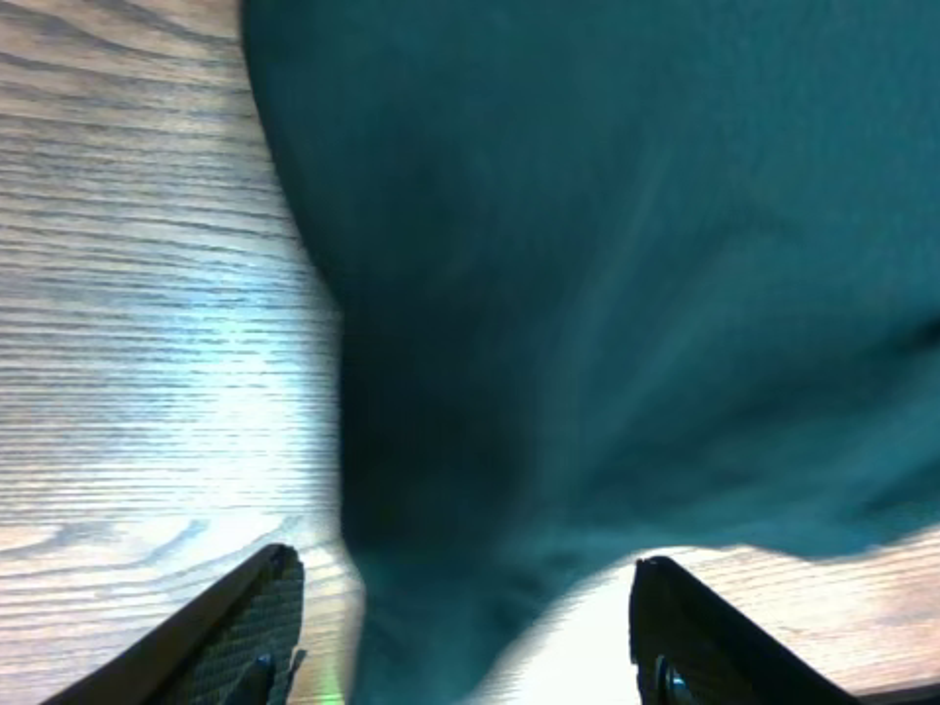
Q: Along the line the hand is pointing, how far ahead of the fingertips does the black garment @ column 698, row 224 lie?
1. 0.104 meters
2. 0.054 meters
A: 1
Q: The black garment, left of the hand or right of it?
1. left
2. right
A: 2
Q: How much higher or lower than the tool line is the black garment, as seen by the wrist camera?
1. 0.027 meters up
2. 0.027 meters down
A: 1
